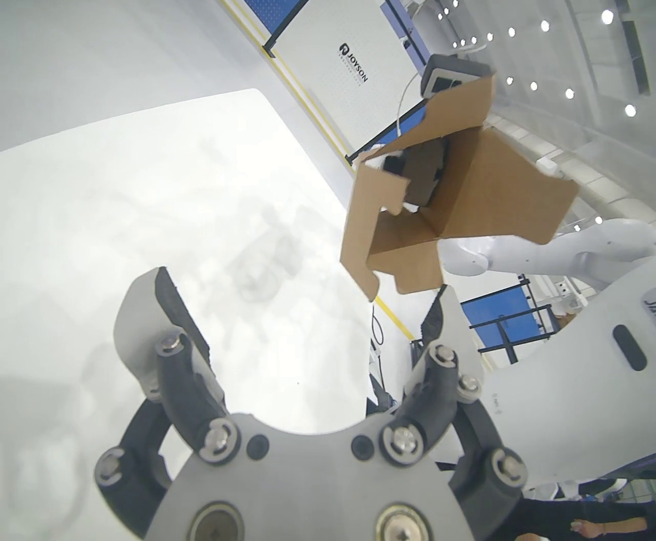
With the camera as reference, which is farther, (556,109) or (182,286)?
(556,109)

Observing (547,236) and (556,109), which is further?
(556,109)

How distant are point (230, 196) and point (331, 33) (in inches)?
116.45

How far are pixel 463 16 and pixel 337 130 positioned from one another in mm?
4455

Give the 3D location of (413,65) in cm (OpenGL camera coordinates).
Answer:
(97.0, 202.6, -225.9)

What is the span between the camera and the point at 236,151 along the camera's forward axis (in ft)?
1.458

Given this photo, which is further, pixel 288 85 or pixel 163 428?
pixel 288 85

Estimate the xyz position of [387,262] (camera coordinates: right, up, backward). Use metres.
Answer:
(0.057, 0.010, -0.191)

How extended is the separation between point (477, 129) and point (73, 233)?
330mm

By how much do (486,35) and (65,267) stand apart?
7188 millimetres

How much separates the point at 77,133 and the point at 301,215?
0.376 metres

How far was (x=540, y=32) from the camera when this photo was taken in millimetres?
3350

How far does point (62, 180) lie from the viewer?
216 millimetres

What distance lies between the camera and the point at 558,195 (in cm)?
12.8

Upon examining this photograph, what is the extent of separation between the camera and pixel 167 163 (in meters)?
0.320

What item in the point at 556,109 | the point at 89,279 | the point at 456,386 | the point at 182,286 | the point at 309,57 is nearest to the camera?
the point at 456,386

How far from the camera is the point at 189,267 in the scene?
29.0 centimetres

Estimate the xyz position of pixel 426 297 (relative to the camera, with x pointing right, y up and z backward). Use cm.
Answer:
(142.9, -29.4, -309.8)

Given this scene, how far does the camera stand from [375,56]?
2301 mm

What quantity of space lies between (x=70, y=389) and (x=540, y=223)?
1.111 feet

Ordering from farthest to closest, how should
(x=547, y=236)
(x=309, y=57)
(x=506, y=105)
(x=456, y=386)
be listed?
(x=506, y=105), (x=309, y=57), (x=547, y=236), (x=456, y=386)

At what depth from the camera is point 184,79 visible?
4.439 ft

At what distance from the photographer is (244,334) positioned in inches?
12.44
